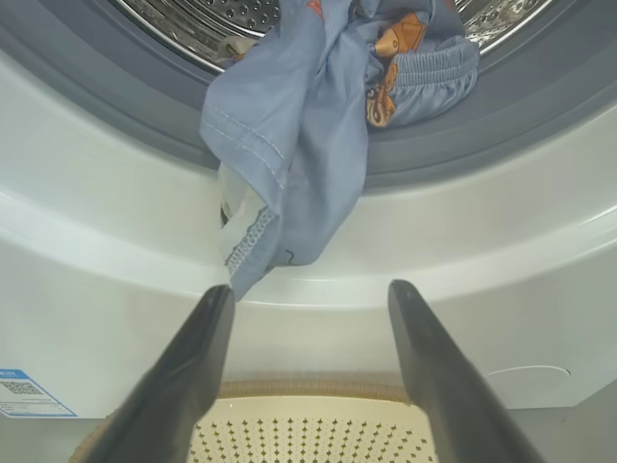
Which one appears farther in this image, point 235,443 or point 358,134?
point 235,443

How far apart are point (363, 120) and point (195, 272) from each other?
14.1cm

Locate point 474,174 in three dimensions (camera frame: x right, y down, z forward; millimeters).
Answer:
(84, -28, 193)

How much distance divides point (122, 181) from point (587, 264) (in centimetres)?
25.9

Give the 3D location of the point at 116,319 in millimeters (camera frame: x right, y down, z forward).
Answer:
(-128, 59, 265)

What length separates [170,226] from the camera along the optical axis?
0.741 feet

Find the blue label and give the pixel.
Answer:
(8, 392)

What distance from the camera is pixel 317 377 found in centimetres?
30.3

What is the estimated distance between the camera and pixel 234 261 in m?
0.162

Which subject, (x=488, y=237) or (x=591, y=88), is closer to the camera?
(x=591, y=88)

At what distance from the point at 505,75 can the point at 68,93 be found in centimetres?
21.0

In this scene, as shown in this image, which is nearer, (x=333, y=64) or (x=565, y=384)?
(x=333, y=64)

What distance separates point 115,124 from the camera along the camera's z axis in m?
0.180

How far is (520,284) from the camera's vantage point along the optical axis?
23.1cm

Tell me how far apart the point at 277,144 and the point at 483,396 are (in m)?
0.105

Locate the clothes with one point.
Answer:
[306,106]

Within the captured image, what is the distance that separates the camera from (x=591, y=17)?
0.569ft

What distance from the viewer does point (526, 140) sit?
175mm

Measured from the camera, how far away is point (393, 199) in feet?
0.685
